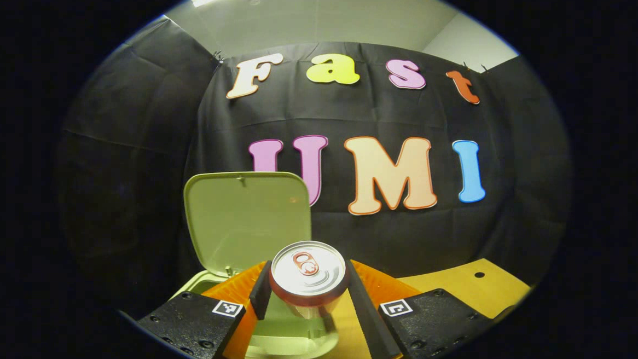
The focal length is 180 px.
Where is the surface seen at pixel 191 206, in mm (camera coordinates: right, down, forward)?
(-193, 44, 212)

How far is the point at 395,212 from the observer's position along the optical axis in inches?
21.93

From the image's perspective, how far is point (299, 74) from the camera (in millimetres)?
636

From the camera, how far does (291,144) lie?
0.610 metres

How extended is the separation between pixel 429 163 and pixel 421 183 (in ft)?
0.309

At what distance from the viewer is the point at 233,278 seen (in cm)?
9.6

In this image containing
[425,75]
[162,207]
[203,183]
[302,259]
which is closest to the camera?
[302,259]

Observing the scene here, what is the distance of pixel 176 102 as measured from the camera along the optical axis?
0.483m

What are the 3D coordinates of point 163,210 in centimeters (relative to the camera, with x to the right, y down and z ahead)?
(-61.1, 13.3, 47.7)

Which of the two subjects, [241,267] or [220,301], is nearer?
[220,301]

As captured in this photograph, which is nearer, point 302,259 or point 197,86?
point 302,259

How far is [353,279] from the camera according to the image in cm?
10.6

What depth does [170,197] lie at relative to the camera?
20.66 inches

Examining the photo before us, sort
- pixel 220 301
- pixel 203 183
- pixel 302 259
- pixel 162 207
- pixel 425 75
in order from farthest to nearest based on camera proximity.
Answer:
pixel 425 75
pixel 162 207
pixel 203 183
pixel 302 259
pixel 220 301

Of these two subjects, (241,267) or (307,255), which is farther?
(241,267)

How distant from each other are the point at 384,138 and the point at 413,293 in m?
0.593

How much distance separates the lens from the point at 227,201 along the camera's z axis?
223 millimetres

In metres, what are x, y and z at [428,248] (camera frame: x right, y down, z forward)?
(0.427, 0.294, 0.529)

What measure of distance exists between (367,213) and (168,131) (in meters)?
0.847

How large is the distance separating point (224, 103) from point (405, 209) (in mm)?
920

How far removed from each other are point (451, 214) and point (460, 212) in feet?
0.145

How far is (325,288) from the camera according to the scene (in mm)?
100

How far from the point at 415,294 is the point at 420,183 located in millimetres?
569
